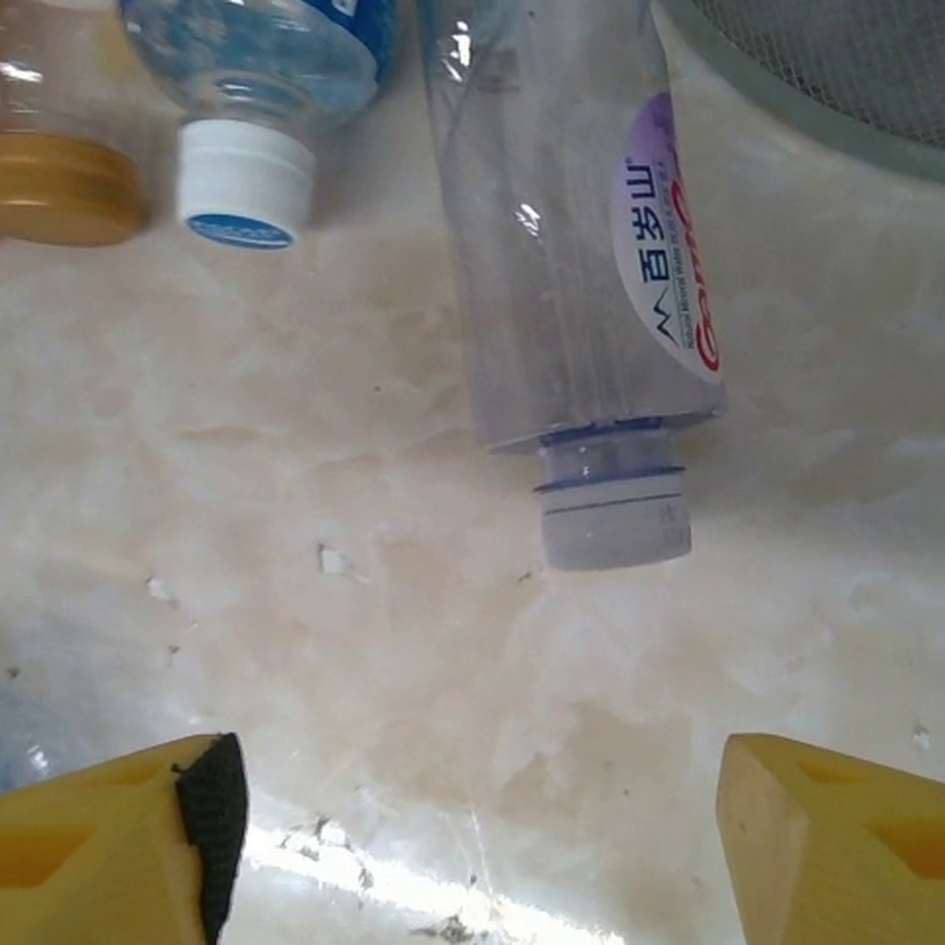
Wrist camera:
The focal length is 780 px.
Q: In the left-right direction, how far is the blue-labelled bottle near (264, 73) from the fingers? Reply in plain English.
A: The off-center distance of the blue-labelled bottle near (264, 73) from the gripper centerline is 4.8 centimetres to the left.
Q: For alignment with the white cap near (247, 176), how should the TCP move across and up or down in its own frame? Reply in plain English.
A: To line the gripper up with the white cap near (247, 176) in its own frame, it should move 5.1 centimetres to the left and 5.9 centimetres up.
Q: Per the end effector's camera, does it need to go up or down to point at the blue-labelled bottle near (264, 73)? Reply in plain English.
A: Aiming the end effector at the blue-labelled bottle near (264, 73) requires, in the camera image, a move up.
